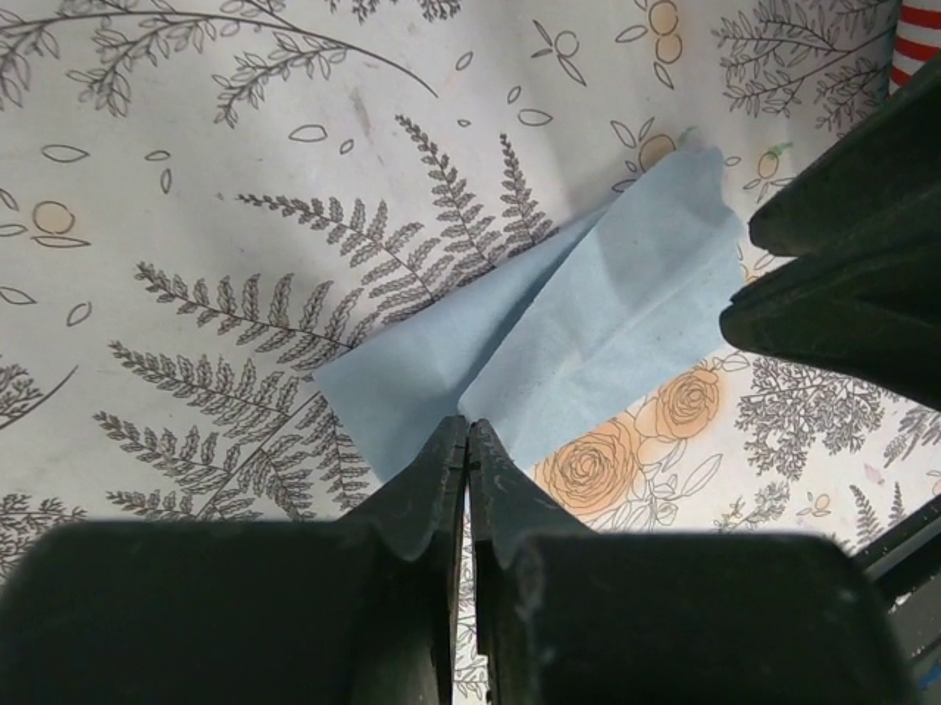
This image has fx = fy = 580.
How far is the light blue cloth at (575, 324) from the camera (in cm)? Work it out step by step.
True span ~ 13.6 cm
Edges: (365, 454), (741, 224)
Apparent span = sqrt((741 - 365)**2 + (454 - 224)**2) = 441 px
Distance = focal length * true span / apparent span = 580 * 13.6 / 441 = 17.9 cm
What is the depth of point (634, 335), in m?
0.180
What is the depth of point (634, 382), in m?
0.185
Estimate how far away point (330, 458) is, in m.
0.159
